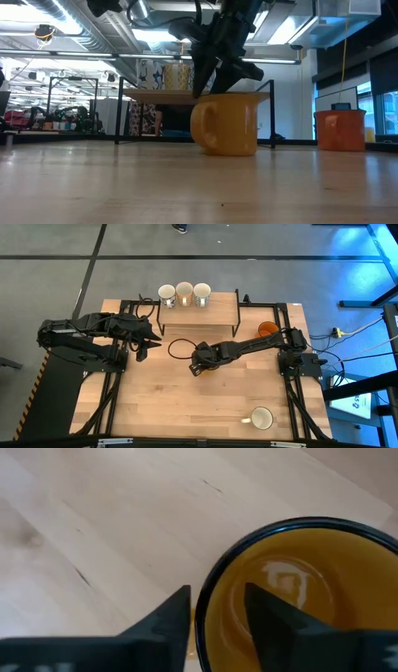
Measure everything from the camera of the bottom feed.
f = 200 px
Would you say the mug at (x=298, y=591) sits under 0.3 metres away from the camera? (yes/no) yes
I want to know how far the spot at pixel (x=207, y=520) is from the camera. about 0.199 metres
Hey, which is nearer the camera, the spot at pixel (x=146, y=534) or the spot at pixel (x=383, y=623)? the spot at pixel (x=383, y=623)
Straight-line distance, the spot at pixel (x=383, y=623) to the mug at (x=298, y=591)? about 0.052 metres
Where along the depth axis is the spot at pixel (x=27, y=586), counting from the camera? about 0.244 metres
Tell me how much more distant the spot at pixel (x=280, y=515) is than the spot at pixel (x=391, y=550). about 0.093 metres
